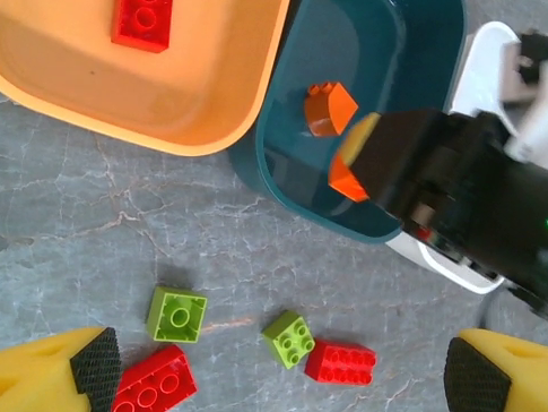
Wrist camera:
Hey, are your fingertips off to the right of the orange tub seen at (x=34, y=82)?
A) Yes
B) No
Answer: A
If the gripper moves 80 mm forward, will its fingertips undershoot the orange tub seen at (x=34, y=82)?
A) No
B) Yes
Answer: B
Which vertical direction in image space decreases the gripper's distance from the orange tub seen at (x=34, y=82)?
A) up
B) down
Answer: A
